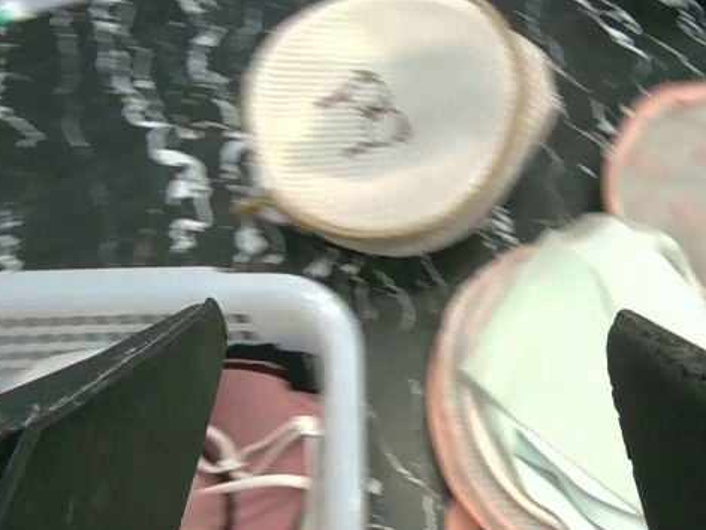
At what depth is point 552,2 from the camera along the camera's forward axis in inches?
18.60

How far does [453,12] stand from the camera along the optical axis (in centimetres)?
35.1

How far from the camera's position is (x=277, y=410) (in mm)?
297

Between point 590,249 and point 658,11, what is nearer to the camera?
point 590,249

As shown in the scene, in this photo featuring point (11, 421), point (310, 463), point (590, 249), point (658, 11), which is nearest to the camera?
point (11, 421)

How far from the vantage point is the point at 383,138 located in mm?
350

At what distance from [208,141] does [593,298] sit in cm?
27.0

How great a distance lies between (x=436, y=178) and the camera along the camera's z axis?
1.069ft

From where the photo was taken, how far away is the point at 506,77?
1.056 ft

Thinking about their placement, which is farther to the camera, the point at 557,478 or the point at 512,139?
the point at 512,139

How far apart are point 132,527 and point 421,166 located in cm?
25.2

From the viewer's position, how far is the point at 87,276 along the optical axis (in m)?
0.29

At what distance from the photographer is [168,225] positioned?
1.378 ft

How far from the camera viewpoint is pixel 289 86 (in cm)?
37.1

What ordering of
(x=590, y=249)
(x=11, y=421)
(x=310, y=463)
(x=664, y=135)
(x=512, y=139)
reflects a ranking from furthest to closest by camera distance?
(x=664, y=135) → (x=590, y=249) → (x=512, y=139) → (x=310, y=463) → (x=11, y=421)

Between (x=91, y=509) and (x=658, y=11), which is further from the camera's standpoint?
(x=658, y=11)

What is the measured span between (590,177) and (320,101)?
180 millimetres

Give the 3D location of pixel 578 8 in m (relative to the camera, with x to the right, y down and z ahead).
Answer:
(0.171, -0.195, 0.468)

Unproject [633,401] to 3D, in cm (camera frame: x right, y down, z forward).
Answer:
(5.6, 2.7, 12.5)

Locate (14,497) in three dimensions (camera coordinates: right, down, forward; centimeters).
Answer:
(-3.9, 2.7, 8.0)

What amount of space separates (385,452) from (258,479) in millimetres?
85

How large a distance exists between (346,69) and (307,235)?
103 millimetres

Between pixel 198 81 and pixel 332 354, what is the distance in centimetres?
28.1
